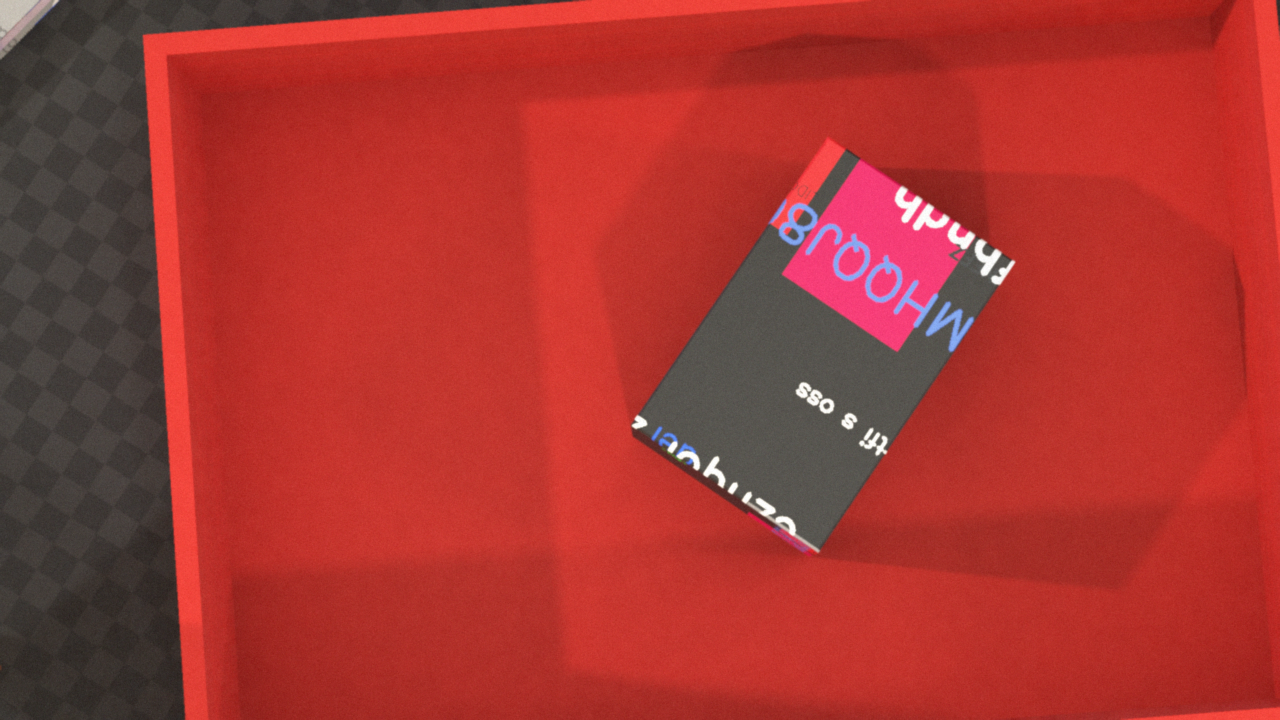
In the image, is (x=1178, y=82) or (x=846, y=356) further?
(x=1178, y=82)

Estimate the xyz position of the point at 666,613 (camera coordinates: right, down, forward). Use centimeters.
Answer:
(0.9, 9.0, 100.2)

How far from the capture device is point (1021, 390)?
1009 millimetres

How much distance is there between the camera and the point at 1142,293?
39.83 inches

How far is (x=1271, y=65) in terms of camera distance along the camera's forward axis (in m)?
0.946

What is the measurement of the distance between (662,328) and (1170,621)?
0.208 m

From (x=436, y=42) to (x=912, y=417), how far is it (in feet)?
0.707

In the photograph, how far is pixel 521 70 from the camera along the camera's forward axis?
1020 mm

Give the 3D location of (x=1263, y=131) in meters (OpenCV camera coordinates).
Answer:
(0.209, -0.077, 0.949)

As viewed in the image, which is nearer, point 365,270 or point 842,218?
point 842,218

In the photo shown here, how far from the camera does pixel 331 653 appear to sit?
1.002 m

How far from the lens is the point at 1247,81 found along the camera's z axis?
3.172 feet

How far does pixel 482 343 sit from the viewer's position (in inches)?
39.83

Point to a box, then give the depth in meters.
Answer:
[820, 347], 0.948 meters

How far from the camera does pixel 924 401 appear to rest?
100.9 cm

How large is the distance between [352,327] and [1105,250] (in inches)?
10.68

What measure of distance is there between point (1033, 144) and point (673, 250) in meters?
0.135
